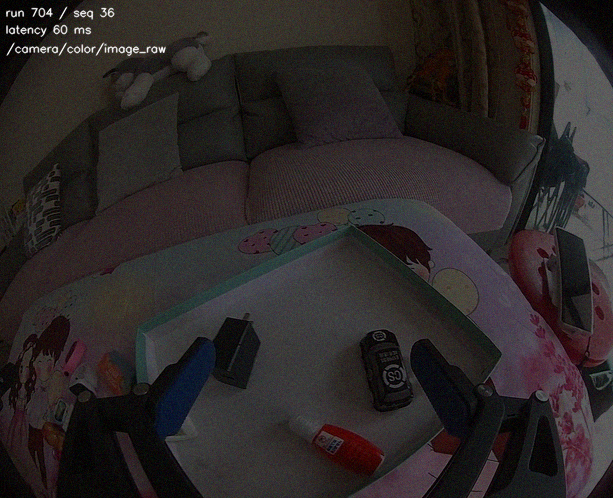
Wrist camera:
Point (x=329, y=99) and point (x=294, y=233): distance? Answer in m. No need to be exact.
Roughly 0.64 metres
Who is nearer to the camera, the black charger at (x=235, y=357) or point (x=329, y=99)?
The black charger at (x=235, y=357)
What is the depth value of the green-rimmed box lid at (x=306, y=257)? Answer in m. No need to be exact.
Roughly 0.28 metres
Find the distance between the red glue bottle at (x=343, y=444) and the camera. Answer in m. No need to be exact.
Roughly 0.13 metres
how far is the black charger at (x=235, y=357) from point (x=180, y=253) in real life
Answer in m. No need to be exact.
Roughly 0.26 metres
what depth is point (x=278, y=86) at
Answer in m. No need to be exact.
Roughly 0.69 metres
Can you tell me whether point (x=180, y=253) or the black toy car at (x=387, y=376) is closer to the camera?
The black toy car at (x=387, y=376)
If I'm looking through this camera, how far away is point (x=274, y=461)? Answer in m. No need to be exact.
Roughly 0.14 metres
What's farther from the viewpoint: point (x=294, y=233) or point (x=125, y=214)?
Point (x=125, y=214)
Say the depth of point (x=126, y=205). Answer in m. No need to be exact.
Roughly 0.57 metres
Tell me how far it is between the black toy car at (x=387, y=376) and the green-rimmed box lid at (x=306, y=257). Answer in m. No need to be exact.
Roughly 0.17 metres
